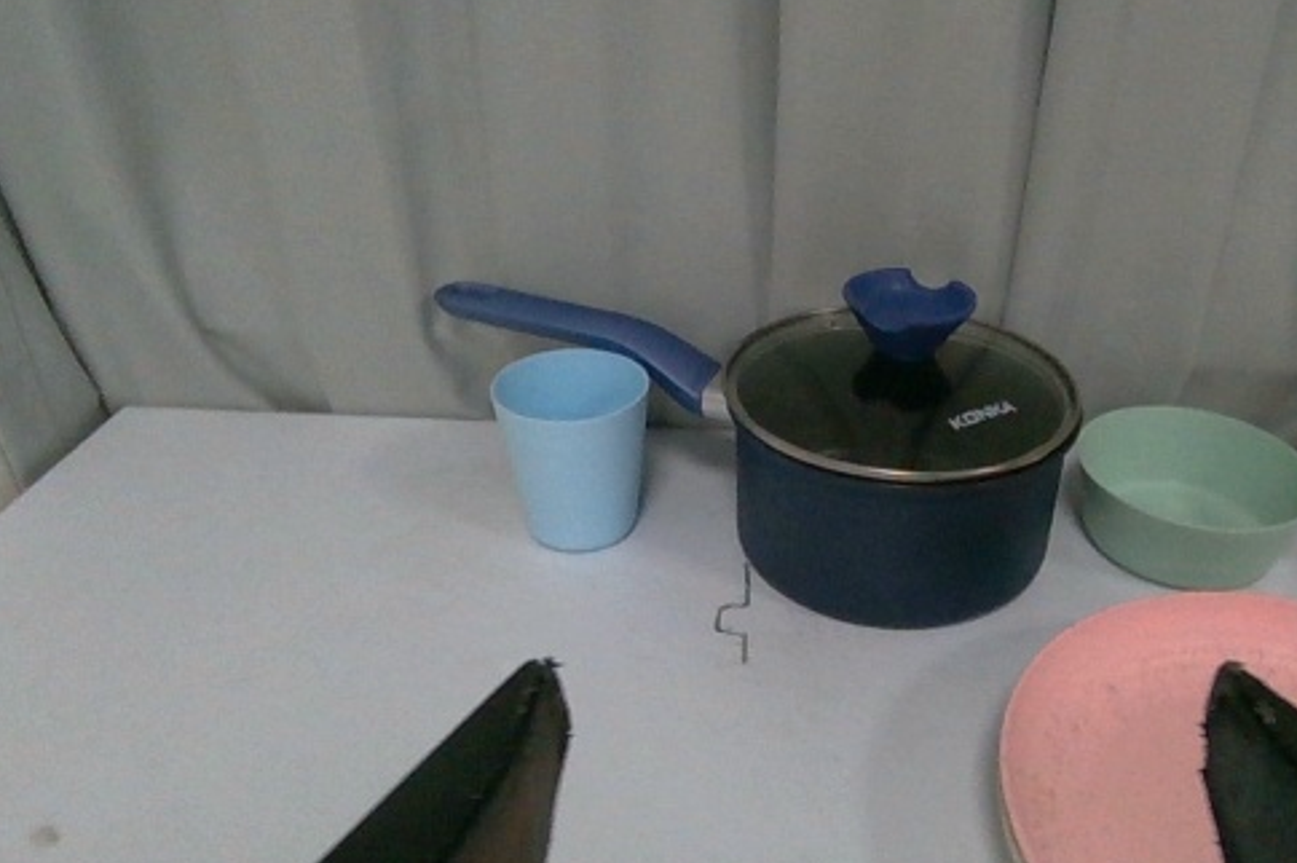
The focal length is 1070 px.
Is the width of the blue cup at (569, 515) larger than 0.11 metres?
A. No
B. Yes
A
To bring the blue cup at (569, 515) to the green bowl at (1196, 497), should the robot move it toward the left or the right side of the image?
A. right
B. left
A
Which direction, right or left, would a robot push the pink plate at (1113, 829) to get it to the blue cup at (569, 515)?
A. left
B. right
A
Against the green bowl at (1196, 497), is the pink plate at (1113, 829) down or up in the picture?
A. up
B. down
B
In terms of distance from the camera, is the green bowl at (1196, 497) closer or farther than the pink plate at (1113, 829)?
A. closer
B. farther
B
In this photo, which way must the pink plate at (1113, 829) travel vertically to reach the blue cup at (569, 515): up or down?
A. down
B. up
B
